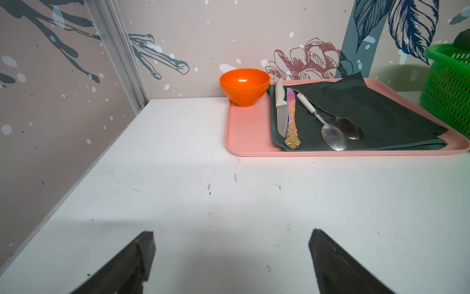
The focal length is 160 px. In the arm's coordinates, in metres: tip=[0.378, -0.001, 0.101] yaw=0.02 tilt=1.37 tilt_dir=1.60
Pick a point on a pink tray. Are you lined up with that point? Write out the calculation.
Pink tray: at (248, 140)
Going straight down, the gripper lands at: (237, 285)
Offset right in the image ~ 0.026 m
Offset up in the image ~ 0.194 m
Image right, in the arm's axes = (cos(yaw), sin(yaw)) = (cos(0.02), sin(0.02)) = (1.000, 0.020)
Image up, in the arm's axes = (-sin(yaw), cos(yaw)) = (-0.020, 1.000)
Move = offset right * image right + offset up * image up = 0.026 * (1.000, 0.020) + 0.194 * (-0.020, 1.000) = (0.022, 0.195) m
Goal = tip + move = (0.378, -0.001) + (0.022, 0.195) = (0.400, 0.194) m
Distance to move = sqrt(0.022**2 + 0.195**2) = 0.196 m
Lined up (within 0.02 m)? 0.196 >= 0.02, so no
